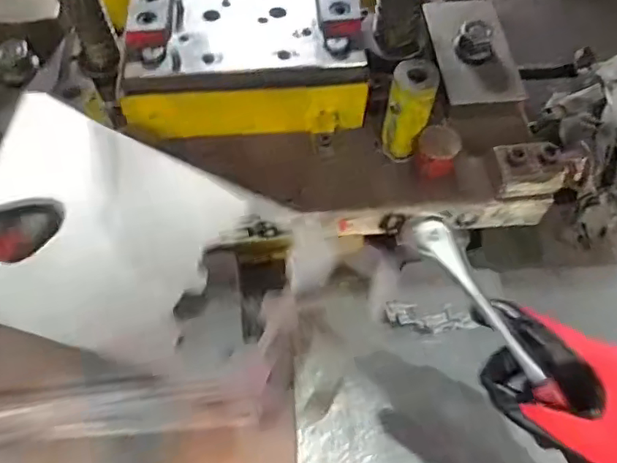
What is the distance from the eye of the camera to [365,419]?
56.8 cm

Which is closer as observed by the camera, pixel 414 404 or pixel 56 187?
pixel 56 187

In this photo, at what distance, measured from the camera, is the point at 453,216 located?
0.550 metres

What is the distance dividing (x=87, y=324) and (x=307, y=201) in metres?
0.281

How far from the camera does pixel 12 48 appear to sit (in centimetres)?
56.6

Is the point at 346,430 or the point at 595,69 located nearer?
the point at 346,430

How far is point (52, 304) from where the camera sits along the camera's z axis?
29.8 cm

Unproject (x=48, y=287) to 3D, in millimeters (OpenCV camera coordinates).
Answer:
(-138, 29, 294)

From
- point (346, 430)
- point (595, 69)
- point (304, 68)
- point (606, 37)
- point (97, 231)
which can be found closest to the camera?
point (97, 231)

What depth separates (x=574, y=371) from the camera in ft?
1.159

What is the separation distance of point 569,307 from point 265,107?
1.317 ft

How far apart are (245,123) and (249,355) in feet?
0.758

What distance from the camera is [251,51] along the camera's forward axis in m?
0.512

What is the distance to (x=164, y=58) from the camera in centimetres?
50.6

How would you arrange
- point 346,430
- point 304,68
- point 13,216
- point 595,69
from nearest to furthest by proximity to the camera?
point 13,216 → point 304,68 → point 346,430 → point 595,69

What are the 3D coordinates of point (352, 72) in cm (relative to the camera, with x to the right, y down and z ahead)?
(4.1, -15.0, 51.4)

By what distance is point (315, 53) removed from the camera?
0.507 m

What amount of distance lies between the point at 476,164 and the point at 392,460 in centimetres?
30.0

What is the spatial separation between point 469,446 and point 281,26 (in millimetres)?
448

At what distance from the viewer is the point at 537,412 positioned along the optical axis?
351 millimetres

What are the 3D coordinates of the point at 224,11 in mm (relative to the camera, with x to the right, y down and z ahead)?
(-84, -218, 537)

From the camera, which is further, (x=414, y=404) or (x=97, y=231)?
(x=414, y=404)

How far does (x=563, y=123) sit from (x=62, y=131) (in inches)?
26.16
